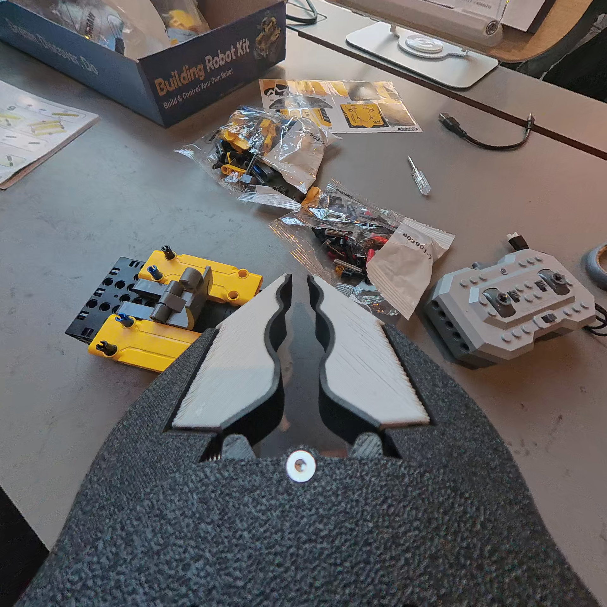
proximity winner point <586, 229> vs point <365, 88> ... Point <586, 229>
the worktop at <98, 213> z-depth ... 22 cm
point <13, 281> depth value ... 18 cm
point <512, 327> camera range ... 16 cm
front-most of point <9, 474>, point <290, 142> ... Point <9, 474>
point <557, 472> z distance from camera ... 15 cm
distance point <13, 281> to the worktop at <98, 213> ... 8 cm
